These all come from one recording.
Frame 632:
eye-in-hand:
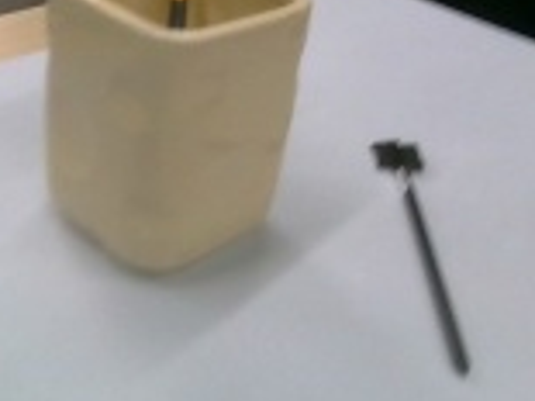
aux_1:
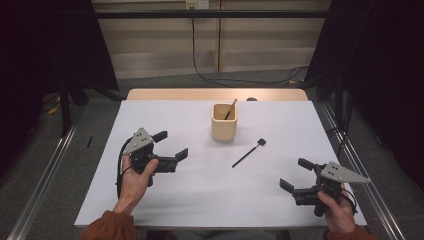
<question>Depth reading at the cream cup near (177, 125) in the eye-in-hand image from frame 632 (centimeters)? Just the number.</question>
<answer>25.9</answer>
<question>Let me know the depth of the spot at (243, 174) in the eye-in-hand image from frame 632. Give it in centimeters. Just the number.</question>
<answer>30.2</answer>
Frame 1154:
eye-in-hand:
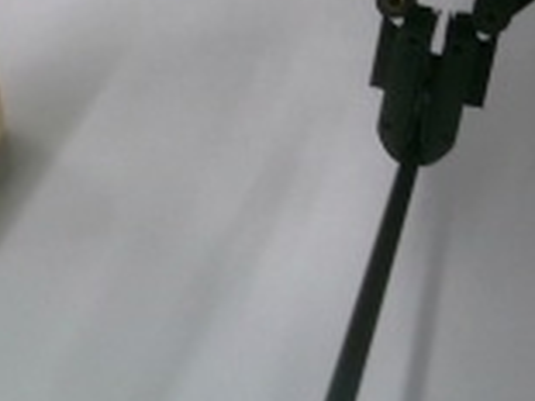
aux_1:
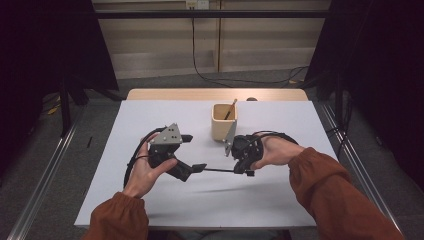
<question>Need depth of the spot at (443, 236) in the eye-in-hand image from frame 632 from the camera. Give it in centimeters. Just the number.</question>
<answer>36.5</answer>
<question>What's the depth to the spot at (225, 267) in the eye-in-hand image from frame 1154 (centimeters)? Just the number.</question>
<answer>27.7</answer>
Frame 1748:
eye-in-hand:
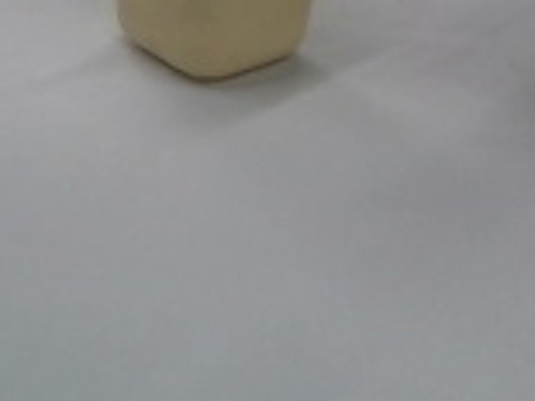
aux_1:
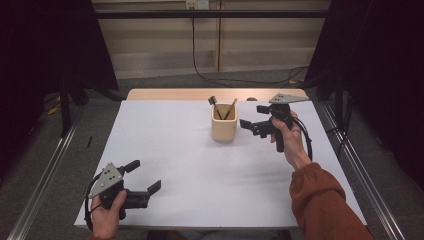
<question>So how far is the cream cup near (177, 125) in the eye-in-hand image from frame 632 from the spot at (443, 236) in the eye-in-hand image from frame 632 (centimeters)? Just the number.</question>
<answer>16.2</answer>
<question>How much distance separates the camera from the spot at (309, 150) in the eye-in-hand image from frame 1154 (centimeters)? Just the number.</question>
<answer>31.7</answer>
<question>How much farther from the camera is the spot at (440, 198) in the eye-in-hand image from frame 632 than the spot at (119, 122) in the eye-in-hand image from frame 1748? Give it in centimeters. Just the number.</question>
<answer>6.4</answer>
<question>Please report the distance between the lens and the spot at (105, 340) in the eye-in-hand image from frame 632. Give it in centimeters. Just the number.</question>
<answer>27.5</answer>
